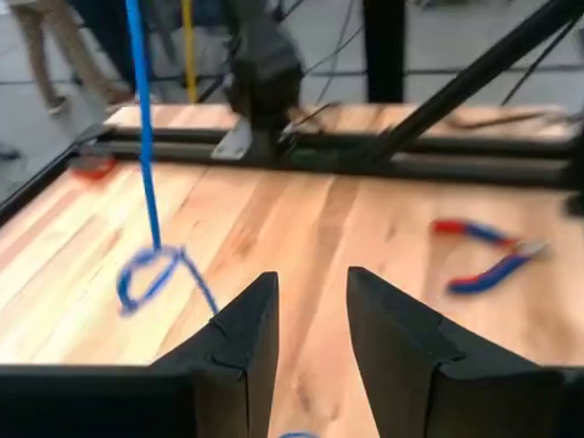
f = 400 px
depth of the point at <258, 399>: 0.2 feet
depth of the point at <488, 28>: 8.4 feet
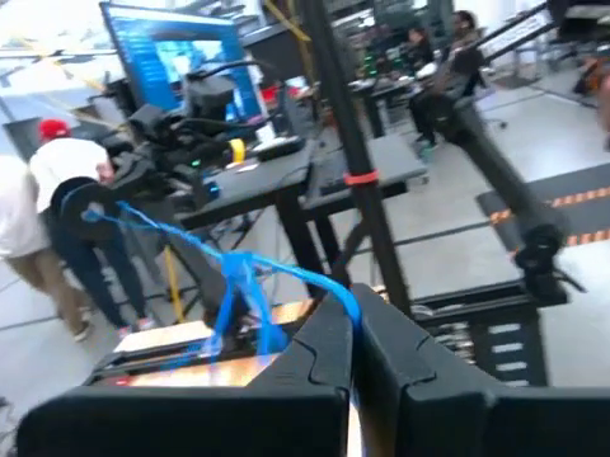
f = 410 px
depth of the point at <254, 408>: 0.1 feet
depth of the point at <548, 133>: 12.5 feet
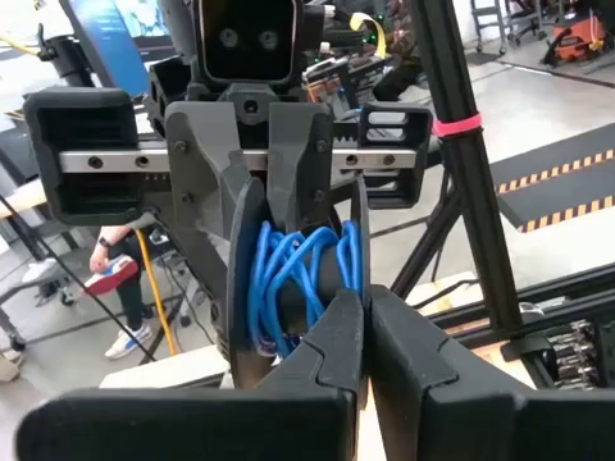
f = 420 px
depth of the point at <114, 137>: 0.6 feet
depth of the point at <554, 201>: 7.2 feet
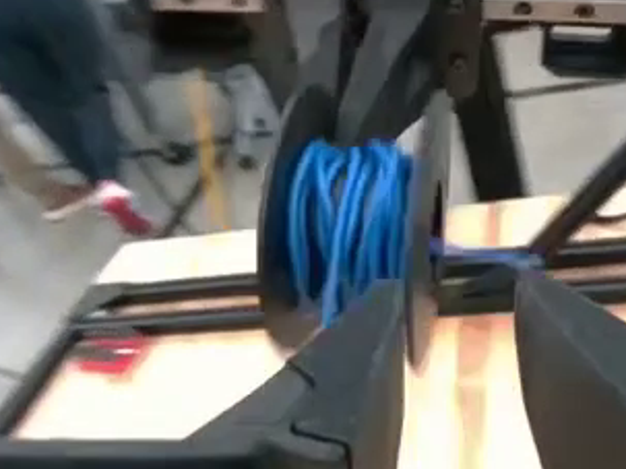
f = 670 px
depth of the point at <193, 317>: 2.5 feet
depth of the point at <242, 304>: 2.5 feet
